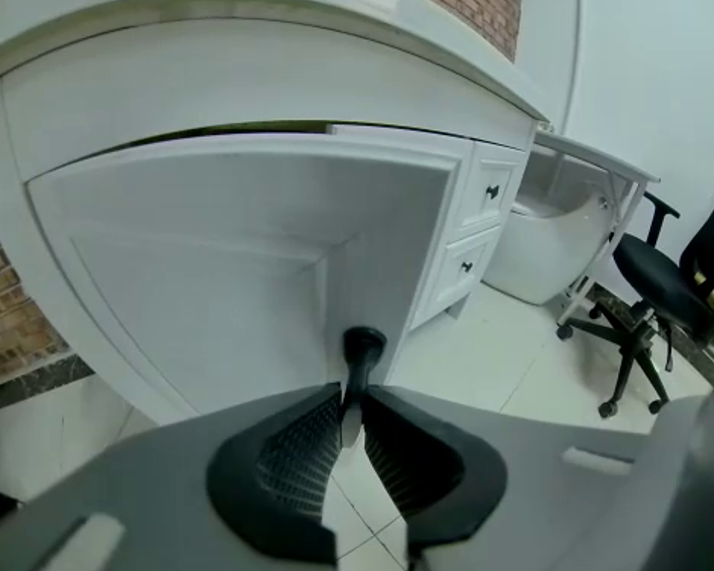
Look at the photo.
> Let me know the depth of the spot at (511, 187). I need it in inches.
roughly 21.3 inches
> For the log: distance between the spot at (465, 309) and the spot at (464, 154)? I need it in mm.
roughly 723 millimeters
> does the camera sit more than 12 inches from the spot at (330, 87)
nope
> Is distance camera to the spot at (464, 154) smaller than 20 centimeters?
nope
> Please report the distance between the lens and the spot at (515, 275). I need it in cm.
roughly 94.8 centimeters
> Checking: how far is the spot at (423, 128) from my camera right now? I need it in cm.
roughly 27.2 centimeters
